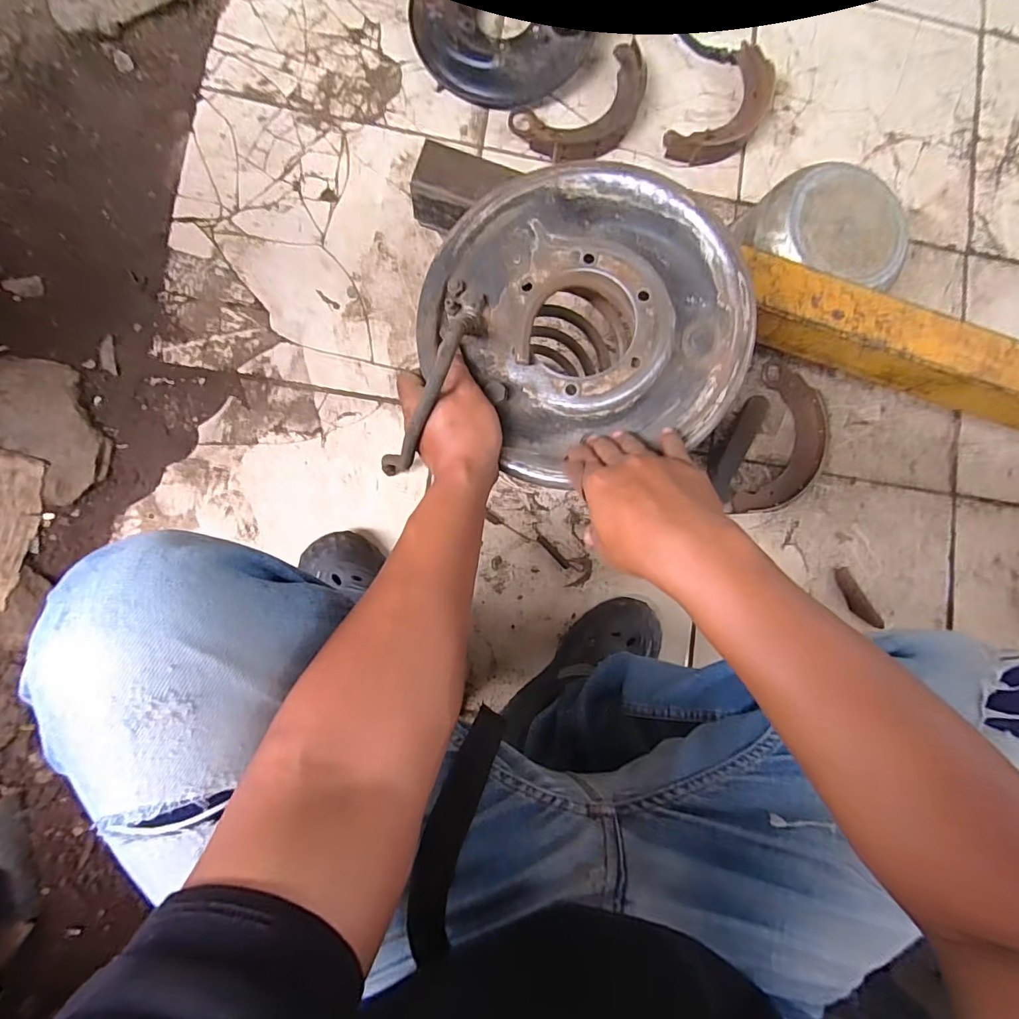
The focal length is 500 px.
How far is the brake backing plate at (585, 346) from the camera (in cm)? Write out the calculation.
Edge pixels: (415, 324), (756, 324)
Physical size across the view ≈ 27.9 cm
Size in the image = 756 - 415 = 341 px
Distance = focal length * physical size / size in the image = 500 * 27.9 / 341 = 40.9 cm
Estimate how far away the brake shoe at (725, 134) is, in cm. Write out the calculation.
Edge pixels: (690, 36), (690, 166)
Physical size across the view ≈ 20.0 cm
Size in the image = 166 - 36 = 130 px
Distance = focal length * physical size / size in the image = 500 * 20.0 / 130 = 76.9 cm
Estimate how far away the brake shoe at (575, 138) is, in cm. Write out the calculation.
Edge pixels: (510, 130), (639, 47)
Physical size across the view ≈ 23.1 cm
Size in the image = sqrt((639 - 510)^2 + (130 - 47)^2) = 153 px
Distance = focal length * physical size / size in the image = 500 * 23.1 / 153 = 75.5 cm
